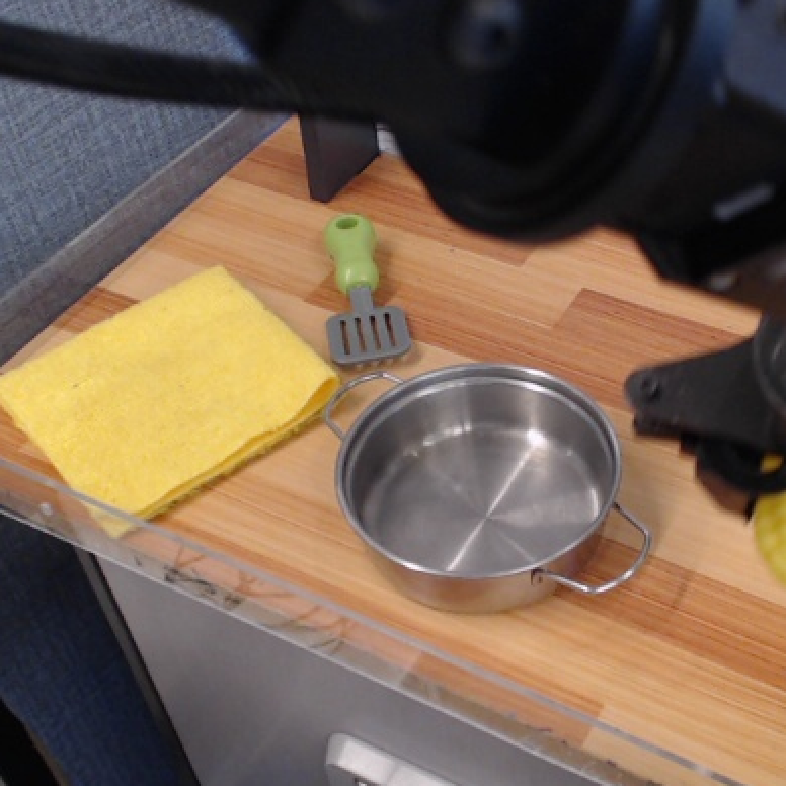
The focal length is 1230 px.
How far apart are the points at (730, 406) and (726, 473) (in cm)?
2.0
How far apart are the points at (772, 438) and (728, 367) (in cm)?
2.4
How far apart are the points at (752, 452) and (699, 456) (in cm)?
1.4
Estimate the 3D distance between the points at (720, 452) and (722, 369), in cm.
2.2
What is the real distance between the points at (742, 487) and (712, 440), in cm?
1.6
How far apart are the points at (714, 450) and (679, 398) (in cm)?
1.9
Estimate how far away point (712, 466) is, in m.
0.31
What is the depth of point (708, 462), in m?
0.31
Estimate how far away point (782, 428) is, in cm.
27.5
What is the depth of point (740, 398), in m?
0.30
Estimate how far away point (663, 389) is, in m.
0.30
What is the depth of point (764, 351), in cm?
25.7
